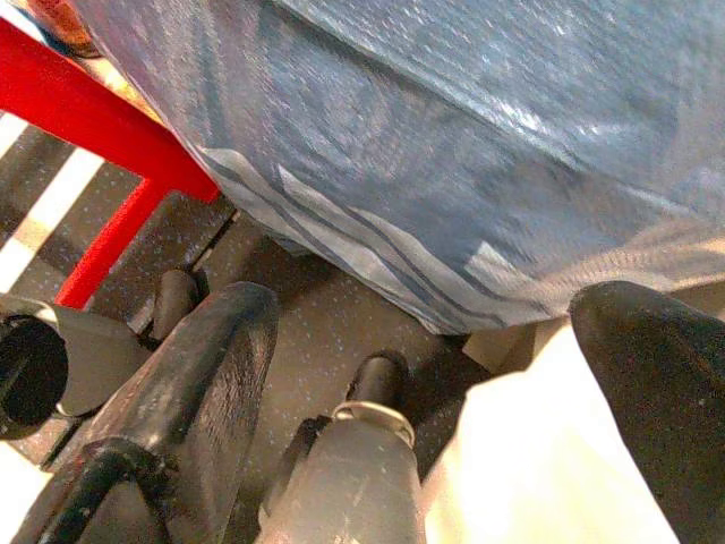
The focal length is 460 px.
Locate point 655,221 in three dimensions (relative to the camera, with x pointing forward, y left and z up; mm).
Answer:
(169, -108, 17)

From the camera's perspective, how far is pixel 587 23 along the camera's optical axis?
0.390 feet

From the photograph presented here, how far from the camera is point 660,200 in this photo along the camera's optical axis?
0.157 m

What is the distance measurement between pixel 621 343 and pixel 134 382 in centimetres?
8.2

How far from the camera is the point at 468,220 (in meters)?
0.221

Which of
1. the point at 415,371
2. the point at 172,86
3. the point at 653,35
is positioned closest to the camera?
the point at 653,35

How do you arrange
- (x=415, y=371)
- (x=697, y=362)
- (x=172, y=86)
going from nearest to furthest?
1. (x=697, y=362)
2. (x=172, y=86)
3. (x=415, y=371)

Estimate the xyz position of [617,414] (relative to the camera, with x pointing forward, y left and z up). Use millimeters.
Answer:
(89, -50, -29)

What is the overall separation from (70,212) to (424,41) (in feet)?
2.400

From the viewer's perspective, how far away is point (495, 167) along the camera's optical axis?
0.582 feet

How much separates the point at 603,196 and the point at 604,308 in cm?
9.2

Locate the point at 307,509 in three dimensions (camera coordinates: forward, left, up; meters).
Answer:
(0.177, 0.021, -0.094)

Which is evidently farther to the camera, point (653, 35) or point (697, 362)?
point (653, 35)

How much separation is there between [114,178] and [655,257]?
72.1cm

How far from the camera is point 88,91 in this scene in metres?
0.448

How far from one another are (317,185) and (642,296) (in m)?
0.220

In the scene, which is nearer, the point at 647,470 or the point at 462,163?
the point at 647,470

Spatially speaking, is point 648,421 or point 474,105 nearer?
point 648,421

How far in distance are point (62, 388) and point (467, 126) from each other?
37.7 centimetres

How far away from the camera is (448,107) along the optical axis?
0.534ft

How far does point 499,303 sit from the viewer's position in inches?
12.20

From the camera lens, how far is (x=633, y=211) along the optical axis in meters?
0.167

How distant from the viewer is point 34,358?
34.5 centimetres
